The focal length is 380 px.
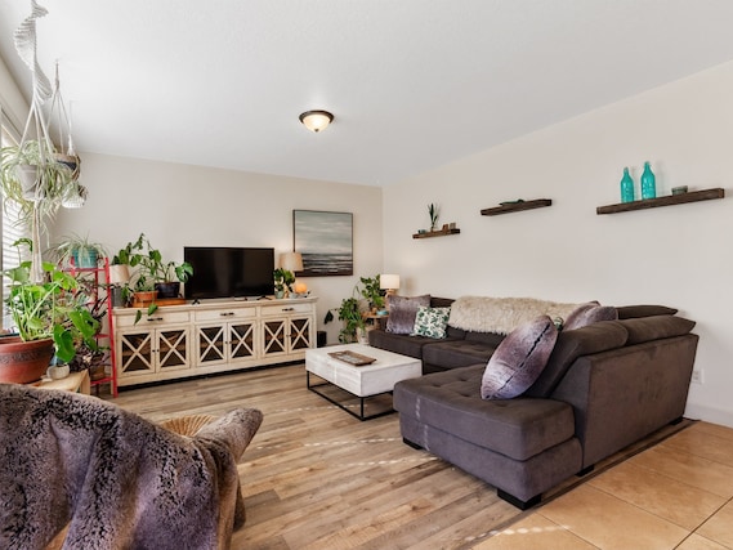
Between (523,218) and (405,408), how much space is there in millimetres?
2507

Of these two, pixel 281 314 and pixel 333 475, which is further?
pixel 281 314

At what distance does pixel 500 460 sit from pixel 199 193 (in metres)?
4.15

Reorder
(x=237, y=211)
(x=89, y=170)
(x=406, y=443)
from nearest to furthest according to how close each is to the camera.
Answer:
(x=406, y=443), (x=89, y=170), (x=237, y=211)

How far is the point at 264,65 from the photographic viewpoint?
7.81 ft

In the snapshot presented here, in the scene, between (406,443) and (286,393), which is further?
(286,393)

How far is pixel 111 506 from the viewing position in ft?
2.34

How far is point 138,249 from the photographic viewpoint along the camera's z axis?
4.03m

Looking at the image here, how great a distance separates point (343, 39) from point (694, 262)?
113 inches

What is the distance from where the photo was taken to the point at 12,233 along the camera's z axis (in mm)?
2649

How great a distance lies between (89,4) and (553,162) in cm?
367

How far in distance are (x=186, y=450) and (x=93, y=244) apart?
394 centimetres

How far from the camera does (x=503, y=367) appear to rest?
80.9 inches

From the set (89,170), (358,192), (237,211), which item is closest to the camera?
(89,170)

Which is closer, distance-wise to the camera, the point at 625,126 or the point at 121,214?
the point at 625,126

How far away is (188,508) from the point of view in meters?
0.82

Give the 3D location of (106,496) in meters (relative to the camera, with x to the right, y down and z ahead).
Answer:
(-0.51, 0.43, 0.71)

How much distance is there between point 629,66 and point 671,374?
207 cm

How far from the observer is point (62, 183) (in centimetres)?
167

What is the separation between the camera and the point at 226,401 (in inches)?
131

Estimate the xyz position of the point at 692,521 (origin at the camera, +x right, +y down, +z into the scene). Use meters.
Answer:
(1.45, 1.10, 1.76)

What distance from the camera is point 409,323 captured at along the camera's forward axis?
421 centimetres

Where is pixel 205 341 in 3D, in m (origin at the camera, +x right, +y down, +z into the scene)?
(-1.77, 0.73, 4.04)
